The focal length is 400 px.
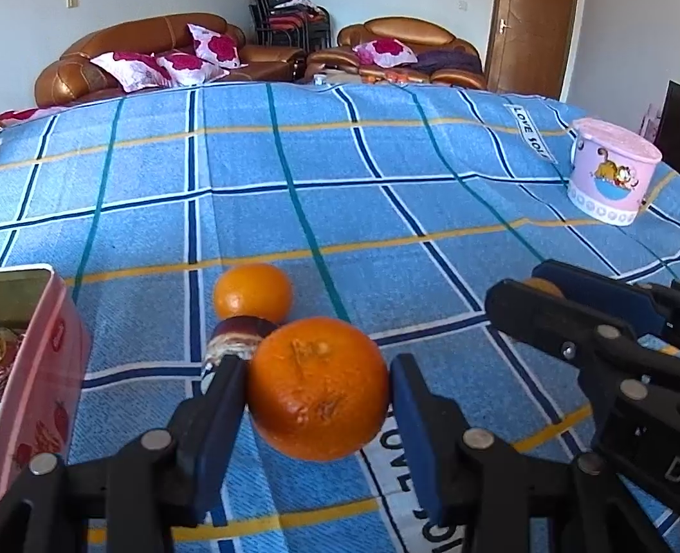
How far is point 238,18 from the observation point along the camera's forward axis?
3348 millimetres

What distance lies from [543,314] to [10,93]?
8.760 feet

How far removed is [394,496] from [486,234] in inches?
8.18

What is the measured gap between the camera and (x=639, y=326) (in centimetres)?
11.3

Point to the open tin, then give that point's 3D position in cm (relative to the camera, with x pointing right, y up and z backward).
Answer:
(27,377), at (-11.8, -4.0, -11.1)

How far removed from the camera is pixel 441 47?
3.119m

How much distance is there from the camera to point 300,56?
3.084m

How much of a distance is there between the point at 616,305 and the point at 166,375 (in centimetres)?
19.4

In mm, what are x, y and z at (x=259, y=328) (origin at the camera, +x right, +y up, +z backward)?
(-33, -21, -160)

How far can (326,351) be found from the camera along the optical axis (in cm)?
11.3

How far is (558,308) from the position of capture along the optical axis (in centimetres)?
10.8

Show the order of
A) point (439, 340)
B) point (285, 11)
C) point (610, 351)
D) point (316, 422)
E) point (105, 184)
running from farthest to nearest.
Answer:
point (285, 11) → point (105, 184) → point (439, 340) → point (316, 422) → point (610, 351)

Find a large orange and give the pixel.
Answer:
[318,388]

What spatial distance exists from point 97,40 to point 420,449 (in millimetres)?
2781

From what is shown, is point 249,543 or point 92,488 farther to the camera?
point 249,543

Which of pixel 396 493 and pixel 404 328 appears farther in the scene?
pixel 404 328

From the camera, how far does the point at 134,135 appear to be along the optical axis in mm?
310

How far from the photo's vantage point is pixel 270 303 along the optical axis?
0.601ft

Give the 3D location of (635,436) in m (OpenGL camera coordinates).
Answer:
(0.060, -0.032, -0.058)
